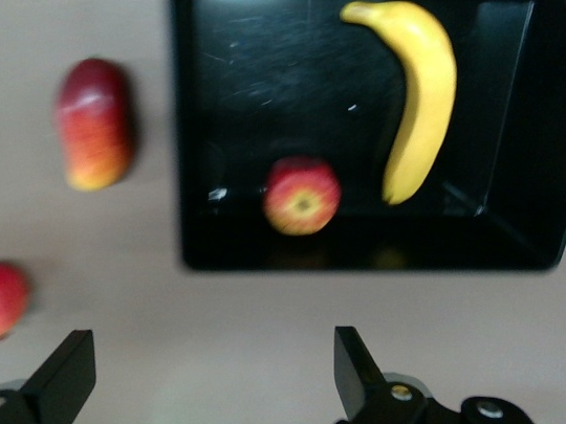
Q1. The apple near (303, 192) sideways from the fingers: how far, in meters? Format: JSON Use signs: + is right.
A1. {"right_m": 0.063}

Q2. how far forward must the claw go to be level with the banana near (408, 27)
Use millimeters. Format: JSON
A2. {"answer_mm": 185}

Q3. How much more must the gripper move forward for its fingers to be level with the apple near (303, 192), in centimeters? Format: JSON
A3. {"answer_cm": 19.6}

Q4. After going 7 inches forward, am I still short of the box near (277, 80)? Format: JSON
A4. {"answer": true}

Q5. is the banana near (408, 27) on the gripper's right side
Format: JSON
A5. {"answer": true}

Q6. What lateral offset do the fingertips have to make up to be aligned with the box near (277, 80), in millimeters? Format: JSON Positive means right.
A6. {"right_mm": 43}

